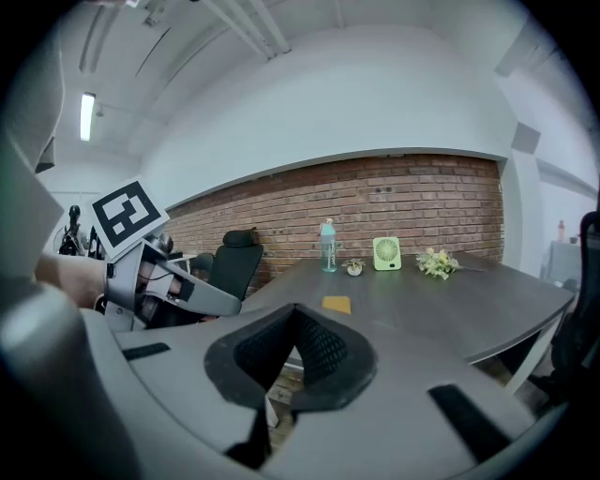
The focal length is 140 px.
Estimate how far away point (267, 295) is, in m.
0.506
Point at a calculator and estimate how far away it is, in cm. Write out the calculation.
Pixel: (337, 305)
Endpoints: (322, 305), (350, 305)
Apparent size = 350 - 322 = 28 px
Physical size ~ 7.9 cm
Distance from the camera = focal length * physical size / apparent size = 140 * 7.9 / 28 = 39.5 cm
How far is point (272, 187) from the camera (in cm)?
111.6
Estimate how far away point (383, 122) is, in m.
0.663
